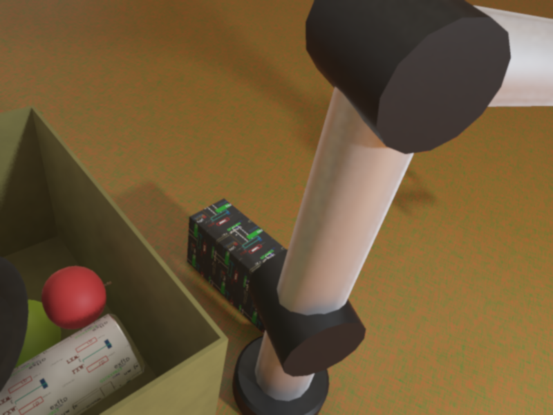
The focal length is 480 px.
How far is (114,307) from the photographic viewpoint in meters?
0.607

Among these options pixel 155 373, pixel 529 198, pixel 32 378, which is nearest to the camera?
pixel 32 378

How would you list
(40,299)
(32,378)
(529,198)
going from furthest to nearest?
(529,198) → (40,299) → (32,378)

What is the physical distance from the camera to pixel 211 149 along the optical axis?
922 mm

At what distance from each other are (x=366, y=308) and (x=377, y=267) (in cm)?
8.6

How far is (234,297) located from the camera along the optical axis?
2.150ft

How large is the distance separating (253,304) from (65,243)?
28.9cm

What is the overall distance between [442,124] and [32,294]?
22.11 inches

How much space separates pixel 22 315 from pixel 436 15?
38.5 cm

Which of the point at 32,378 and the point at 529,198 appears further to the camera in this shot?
the point at 529,198

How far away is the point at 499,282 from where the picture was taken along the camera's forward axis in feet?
2.576

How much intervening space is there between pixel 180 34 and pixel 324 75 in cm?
103.6

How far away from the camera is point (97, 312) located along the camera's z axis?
455mm

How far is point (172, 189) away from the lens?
0.822 m

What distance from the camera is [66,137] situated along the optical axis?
0.876 metres

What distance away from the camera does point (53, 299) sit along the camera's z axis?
0.435m

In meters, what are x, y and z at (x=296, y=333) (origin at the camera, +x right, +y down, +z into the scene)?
(0.018, 0.112, 0.428)

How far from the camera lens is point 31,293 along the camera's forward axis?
62.9 cm

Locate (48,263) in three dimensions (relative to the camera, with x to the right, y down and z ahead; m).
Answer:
(-0.316, 0.077, 0.667)

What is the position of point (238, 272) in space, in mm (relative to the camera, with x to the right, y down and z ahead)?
(-49, 83, 621)

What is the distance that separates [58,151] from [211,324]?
0.957 ft

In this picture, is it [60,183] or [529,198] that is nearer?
[60,183]
